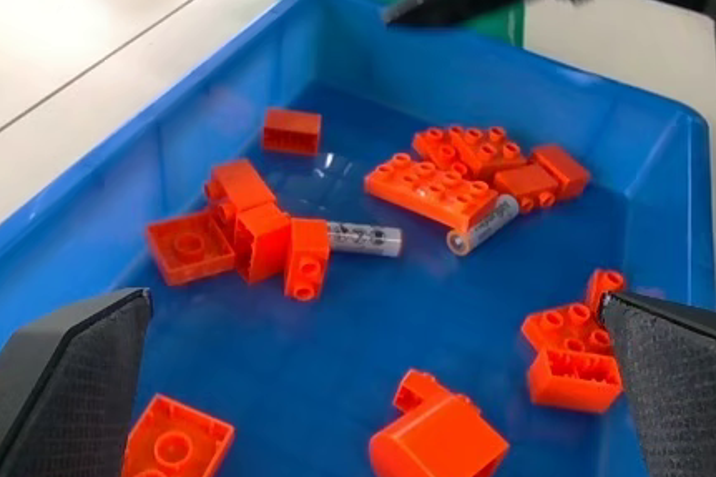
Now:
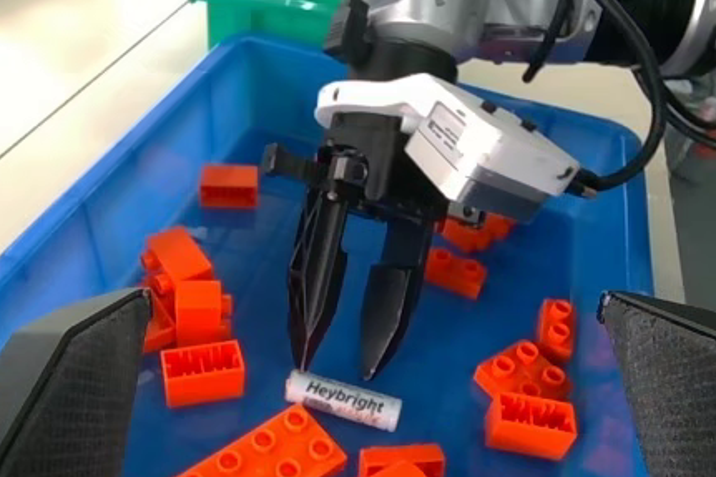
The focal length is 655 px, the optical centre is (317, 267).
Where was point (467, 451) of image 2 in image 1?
[510, 400]
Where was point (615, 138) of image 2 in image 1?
[681, 121]
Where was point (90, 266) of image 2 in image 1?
[156, 188]
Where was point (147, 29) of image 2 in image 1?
out of view
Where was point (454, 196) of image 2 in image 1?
moved
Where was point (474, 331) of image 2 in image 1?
[524, 292]
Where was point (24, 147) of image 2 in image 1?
[91, 76]
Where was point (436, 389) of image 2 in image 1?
[483, 342]
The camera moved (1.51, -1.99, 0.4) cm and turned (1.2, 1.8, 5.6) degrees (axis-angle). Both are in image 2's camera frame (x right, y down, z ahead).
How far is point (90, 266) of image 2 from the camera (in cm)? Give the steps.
Same point in image 1: (156, 188)
Lens distortion: small
Corrected for the turn = (156, 188) rotated by (-1.2, -1.8, -5.6) degrees = (128, 218)
Disparity in y = 218 - 266 = -48 px
Pixels from centre = 218 - 267 = -49 px
Depth = (focal length · move down - pixels from centre · move ahead) / disparity = (655 · (-1.99) - (-49) · 0.4) / (-48) = (-1303.45 - (-19.6)) / (-48) = -1283.85 / (-48) = 26.7 cm
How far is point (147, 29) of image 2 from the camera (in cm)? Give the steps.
Same point in image 1: out of view, so can't triangulate
Depth ≈ 49.2 cm
